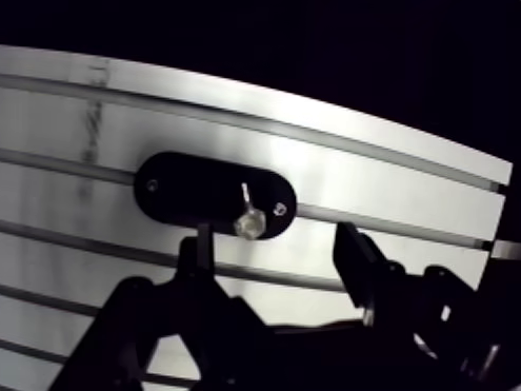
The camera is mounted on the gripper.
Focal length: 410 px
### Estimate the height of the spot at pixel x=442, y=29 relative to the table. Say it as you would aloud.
zero centimetres

